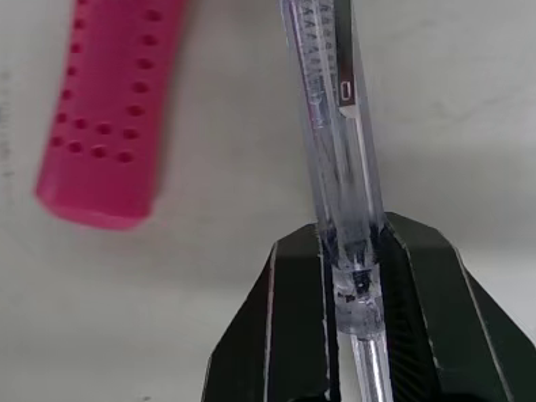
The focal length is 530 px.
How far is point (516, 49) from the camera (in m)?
0.102
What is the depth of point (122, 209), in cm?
10.9
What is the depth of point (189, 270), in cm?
11.9
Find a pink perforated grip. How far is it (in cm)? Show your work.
Pixel: (97, 181)
Endpoints: (71, 39), (173, 57)
Span in pixels = sqrt((173 - 71)**2 + (57 - 39)**2) = 104 px
True span ~ 2.1 cm
Distance = focal length * true span / span in pixels = 530 * 2.1 / 104 = 10.7 cm
